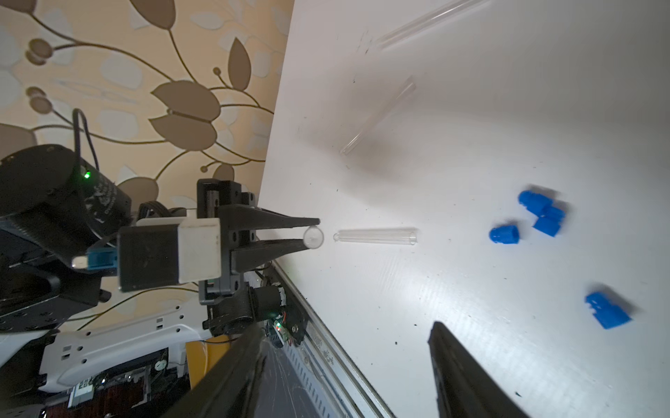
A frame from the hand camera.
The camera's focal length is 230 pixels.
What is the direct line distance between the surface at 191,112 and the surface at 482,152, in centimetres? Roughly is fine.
Looks like 62cm.
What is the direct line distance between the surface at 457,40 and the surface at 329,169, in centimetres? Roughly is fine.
Looks like 24cm.
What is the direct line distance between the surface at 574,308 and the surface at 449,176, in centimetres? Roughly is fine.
Looks like 14cm.
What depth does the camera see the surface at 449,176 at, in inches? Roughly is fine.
About 10in.
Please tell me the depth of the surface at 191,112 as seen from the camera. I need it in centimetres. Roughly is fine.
Around 56cm.
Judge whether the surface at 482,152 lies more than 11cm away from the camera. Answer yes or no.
Yes
